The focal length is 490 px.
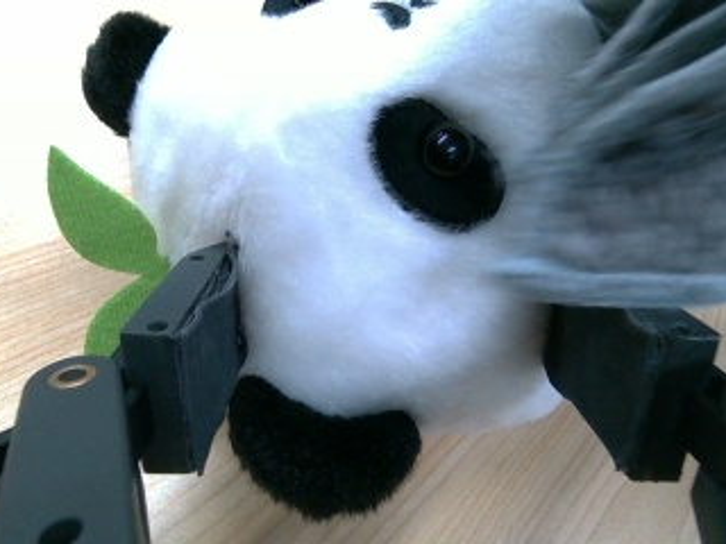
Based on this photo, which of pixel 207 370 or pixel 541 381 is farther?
pixel 541 381

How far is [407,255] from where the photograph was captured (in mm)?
80

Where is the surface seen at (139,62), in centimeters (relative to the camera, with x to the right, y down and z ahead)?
(-5.2, -4.9, 11.1)

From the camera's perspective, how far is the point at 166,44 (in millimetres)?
106

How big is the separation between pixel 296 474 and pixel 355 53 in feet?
0.232

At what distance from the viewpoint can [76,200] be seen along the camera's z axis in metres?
0.117

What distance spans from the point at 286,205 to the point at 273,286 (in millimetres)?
14

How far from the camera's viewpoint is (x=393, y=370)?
0.274ft

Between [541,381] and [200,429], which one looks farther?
[541,381]

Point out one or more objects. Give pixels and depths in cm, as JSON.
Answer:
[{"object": "black-and-white panda plush", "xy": [359, 227], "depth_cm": 8.0}, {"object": "green felt leaf", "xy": [98, 227], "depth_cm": 11.7}]

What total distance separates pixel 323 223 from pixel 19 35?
21.9 cm

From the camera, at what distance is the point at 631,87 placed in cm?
7.3

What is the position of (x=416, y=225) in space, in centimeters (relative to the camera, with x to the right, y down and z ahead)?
(0.8, -0.7, 8.0)

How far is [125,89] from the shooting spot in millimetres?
111

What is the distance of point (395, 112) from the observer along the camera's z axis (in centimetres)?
7.9

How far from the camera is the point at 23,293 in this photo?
5.65 inches

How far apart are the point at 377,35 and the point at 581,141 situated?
0.119 feet
